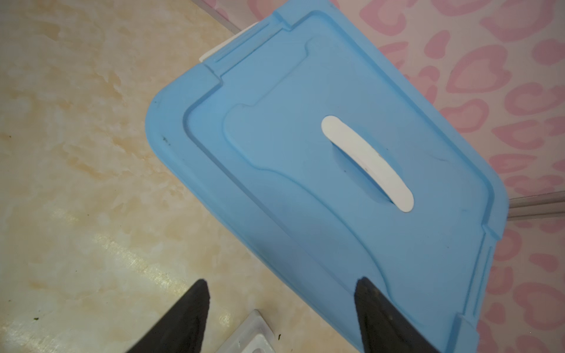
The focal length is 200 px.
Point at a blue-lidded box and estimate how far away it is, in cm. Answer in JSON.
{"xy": [275, 153], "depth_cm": 16.2}
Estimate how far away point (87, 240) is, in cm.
25.0
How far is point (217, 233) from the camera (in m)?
0.299
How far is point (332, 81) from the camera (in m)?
0.203
